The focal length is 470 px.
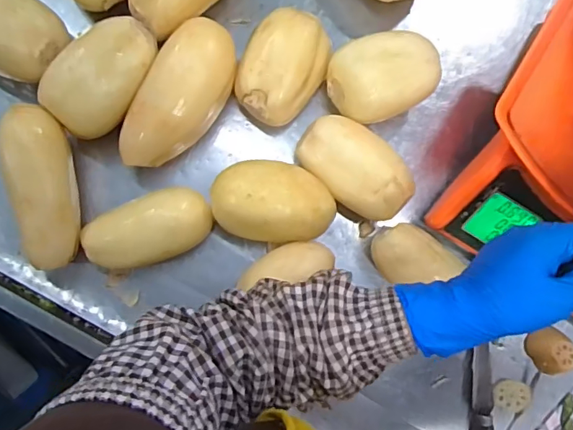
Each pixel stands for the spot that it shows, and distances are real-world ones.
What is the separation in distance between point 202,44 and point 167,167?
140mm

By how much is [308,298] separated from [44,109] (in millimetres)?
324

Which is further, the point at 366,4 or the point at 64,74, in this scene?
the point at 366,4

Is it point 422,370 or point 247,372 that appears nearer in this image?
point 247,372

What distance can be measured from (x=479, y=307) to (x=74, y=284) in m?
0.428

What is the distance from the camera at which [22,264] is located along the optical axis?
51.0cm

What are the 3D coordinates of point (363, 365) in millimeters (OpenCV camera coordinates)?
(58, 113, 351)

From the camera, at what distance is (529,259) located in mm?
330

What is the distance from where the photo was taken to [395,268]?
480 mm

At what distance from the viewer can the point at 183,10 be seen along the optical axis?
49.7 centimetres

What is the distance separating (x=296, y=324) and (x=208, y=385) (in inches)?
2.96

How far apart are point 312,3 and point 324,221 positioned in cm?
25.8

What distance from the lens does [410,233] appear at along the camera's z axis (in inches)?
19.15

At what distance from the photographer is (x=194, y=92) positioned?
473 mm

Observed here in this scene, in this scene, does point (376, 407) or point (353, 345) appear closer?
point (353, 345)

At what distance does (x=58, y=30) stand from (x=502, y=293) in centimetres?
48.5

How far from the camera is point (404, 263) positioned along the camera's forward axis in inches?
18.84

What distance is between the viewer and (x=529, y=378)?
0.541 m

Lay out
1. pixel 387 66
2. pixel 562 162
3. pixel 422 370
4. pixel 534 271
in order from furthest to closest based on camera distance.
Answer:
pixel 422 370
pixel 387 66
pixel 562 162
pixel 534 271

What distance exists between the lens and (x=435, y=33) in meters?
0.574

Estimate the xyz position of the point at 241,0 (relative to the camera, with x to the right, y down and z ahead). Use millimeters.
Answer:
(-52, -247, 558)

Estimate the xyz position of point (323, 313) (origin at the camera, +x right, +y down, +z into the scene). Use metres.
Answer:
(0.027, 0.073, 0.344)

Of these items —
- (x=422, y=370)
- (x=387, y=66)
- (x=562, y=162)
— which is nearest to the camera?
(x=562, y=162)
